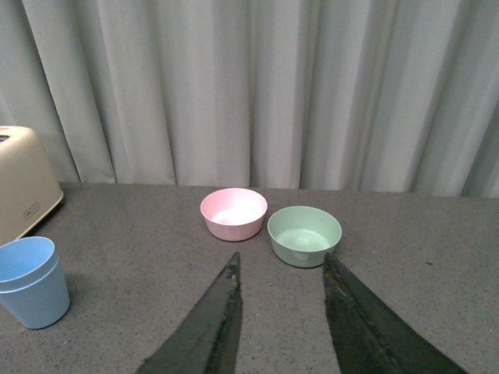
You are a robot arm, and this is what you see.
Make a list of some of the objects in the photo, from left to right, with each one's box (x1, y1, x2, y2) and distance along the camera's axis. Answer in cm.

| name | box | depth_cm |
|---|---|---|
| light blue cup | [0, 237, 69, 329] | 35.4 |
| cream toaster | [0, 125, 63, 245] | 54.4 |
| gray curtain | [0, 0, 499, 197] | 63.6 |
| pink bowl | [200, 188, 267, 242] | 60.5 |
| light green bowl | [267, 206, 342, 268] | 54.9 |

